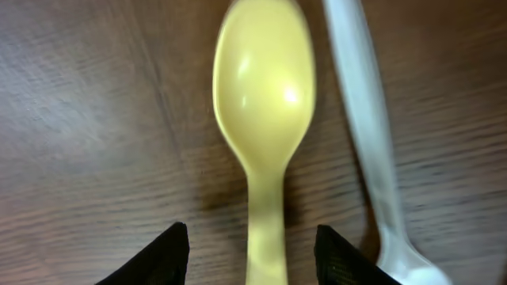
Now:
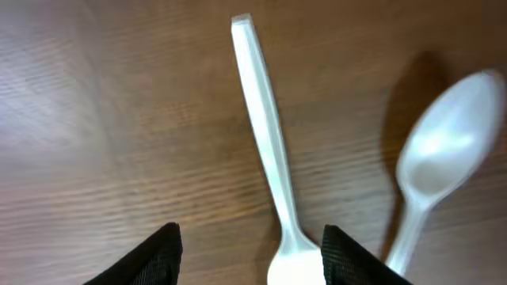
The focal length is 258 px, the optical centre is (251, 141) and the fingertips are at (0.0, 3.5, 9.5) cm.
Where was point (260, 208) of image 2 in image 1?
[351, 213]
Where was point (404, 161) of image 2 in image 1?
out of view
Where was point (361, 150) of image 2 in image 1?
[487, 136]
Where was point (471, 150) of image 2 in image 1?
out of view
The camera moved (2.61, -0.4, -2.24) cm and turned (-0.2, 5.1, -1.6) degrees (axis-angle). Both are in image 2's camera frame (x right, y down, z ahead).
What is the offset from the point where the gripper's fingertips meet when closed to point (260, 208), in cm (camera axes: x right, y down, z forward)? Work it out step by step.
Same point in image 1: (351, 213)
Lens distortion: small
Without the rotation = (351, 213) rotated by (0.2, -5.1, 1.6) degrees = (323, 212)
Disparity in x = 323 - 260 = 63 px
Pixels from centre = 323 - 251 = 72 px
Depth = (focal length · move right - pixels from centre · move ahead) / disparity = (258 · 2.61 - 72 · (-2.24)) / 63 = (673.38 - (-161.28)) / 63 = 834.66 / 63 = 13.2 cm
Right of the camera = (x - centre x) · depth / focal length = (260 - 251) · 13.2 / 258 = 0.5 cm
Down from the camera = (y - centre y) · depth / focal length = (208 - 141) · 13.2 / 258 = 3.4 cm
Offset = (right, down, depth) - fingertips = (0.5, 3.4, 13.2) - (0.0, 3.5, 9.5) = (0.5, -0.1, 3.7) cm
If I closed now, would that point be between the fingertips? no
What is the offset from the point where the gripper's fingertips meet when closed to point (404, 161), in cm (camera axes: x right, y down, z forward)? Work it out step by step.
Same point in image 1: out of view, so can't triangulate
Depth ≈ 12.4 cm
Right of the camera = (x - centre x) · depth / focal length = (404 - 251) · 12.4 / 258 = 7.4 cm
Down from the camera = (y - centre y) · depth / focal length = (161 - 141) · 12.4 / 258 = 1.0 cm
Offset = (right, down, depth) - fingertips = (7.4, 1.0, 12.4) - (0.0, 3.5, 9.5) = (7.4, -2.5, 2.9) cm
If I closed now, would that point be between the fingertips? no
